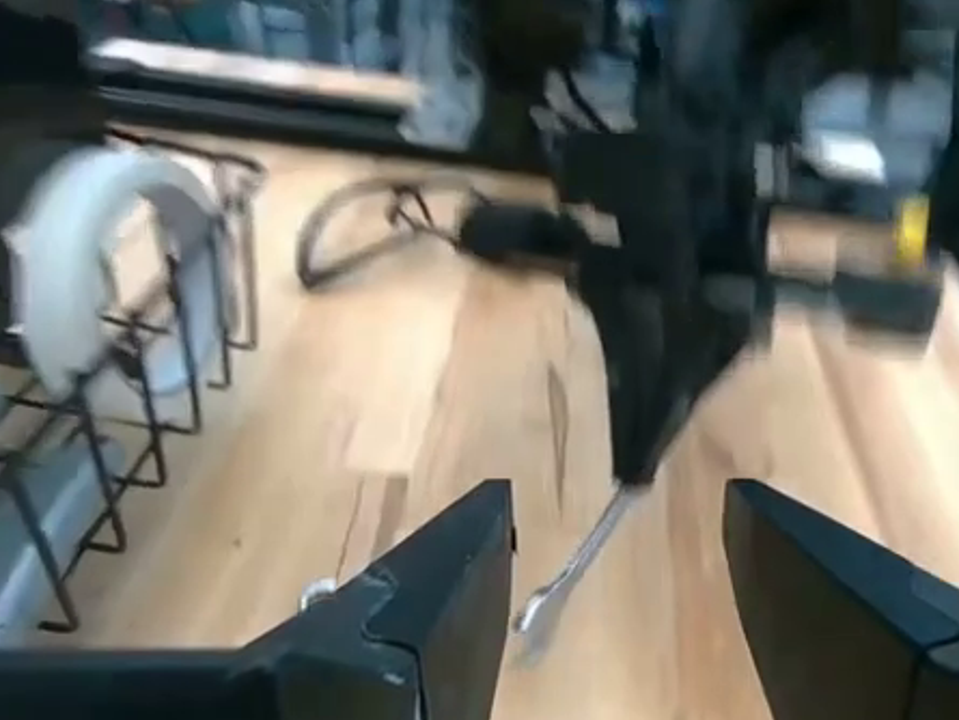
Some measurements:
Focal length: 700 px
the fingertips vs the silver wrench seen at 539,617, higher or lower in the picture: Higher.
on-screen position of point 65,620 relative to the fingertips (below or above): Below.
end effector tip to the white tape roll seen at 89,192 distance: 23.3 cm.
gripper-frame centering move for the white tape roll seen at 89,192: Left: 17.5 cm / up: 3.8 cm.
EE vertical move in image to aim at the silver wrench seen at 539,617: Down.
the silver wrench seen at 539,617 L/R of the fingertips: Left.
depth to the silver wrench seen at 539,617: 27.7 cm.
